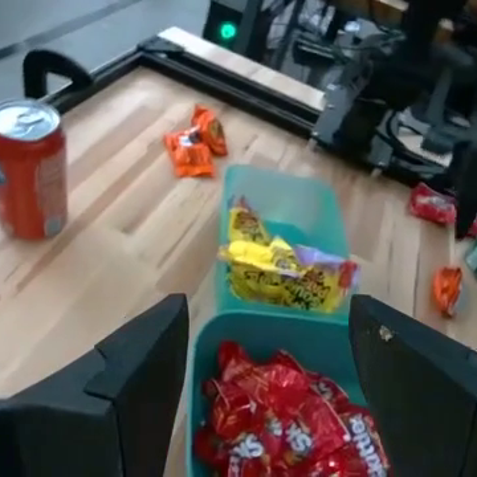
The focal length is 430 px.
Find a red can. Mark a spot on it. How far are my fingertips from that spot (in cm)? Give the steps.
Where the fingertips would meet: at (274, 317), depth ≈ 11.0 cm
Red can: at (24, 139), depth ≈ 33.6 cm
Forward = object depth - fingertip depth = 33.6 - 11.0 = 22.6 cm
Right of the fingertips ≈ -17.5 cm
Down from the fingertips ≈ -10.0 cm
Total distance = √(forward² + right² + down²) = √(22.6² + (-17.5)² + (-10.0)²) = 30.3 cm
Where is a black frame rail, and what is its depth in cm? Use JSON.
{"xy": [157, 54], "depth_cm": 70.6}
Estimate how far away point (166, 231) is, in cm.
47.3
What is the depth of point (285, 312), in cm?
36.3
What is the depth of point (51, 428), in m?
0.040
